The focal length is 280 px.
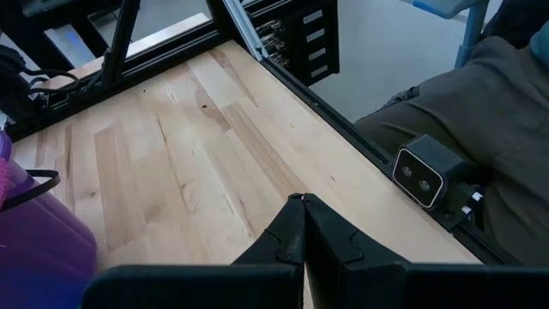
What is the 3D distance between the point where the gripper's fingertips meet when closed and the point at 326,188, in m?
0.172

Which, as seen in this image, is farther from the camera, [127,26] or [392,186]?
[127,26]

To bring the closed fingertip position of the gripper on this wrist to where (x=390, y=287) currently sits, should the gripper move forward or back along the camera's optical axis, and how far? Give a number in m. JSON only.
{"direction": "back", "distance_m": 0.069}

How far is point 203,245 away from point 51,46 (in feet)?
2.894

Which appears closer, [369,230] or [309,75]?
[369,230]

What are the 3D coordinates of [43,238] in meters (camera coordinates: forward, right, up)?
(0.205, -0.174, -0.060)

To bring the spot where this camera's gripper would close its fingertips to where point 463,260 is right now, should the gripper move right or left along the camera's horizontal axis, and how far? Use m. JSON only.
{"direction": "right", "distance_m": 0.133}

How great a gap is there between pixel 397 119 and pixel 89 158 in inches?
22.09

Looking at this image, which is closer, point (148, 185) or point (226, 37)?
point (148, 185)

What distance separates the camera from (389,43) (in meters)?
1.781

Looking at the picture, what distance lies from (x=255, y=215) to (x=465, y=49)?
84.4 centimetres

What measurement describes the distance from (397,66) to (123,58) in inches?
60.62

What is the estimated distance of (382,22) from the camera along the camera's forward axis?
6.428 feet

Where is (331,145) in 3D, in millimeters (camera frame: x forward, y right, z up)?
(310, 61, 14)

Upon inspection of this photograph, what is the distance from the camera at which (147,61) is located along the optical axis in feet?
1.674

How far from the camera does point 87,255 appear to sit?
257mm

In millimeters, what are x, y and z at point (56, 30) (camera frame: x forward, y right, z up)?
(821, -660, 380)

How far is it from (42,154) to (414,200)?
0.502 metres

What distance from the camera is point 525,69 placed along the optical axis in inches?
21.01

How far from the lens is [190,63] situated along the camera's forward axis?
0.492 meters

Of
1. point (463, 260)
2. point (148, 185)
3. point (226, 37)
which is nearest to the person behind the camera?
point (463, 260)

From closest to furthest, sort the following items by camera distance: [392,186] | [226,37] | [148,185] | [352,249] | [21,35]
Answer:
[352,249], [392,186], [148,185], [226,37], [21,35]

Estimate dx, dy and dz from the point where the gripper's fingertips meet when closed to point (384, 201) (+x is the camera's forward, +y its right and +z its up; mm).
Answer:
(145, 89, -21)

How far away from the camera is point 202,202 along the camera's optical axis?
0.296 meters

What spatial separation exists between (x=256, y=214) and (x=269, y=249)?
214 mm

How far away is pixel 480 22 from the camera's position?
0.730m

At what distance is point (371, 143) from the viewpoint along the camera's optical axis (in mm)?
298
